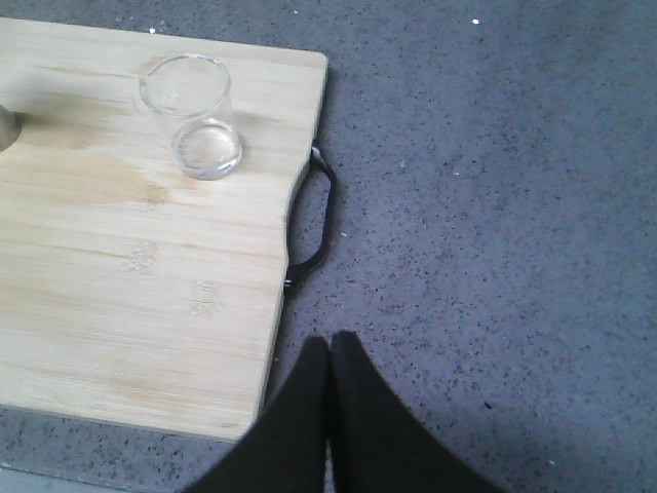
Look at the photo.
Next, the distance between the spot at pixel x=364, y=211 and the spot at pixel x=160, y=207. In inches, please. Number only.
5.1
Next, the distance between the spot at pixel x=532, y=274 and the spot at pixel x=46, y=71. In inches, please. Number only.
14.2
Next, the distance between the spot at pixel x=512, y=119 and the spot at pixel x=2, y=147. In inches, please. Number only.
13.8
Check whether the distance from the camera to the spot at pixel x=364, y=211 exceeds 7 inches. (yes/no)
yes
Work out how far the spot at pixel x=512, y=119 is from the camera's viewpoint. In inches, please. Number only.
14.7
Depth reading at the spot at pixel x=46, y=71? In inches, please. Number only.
14.3
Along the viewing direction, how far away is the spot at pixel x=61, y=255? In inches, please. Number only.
11.5
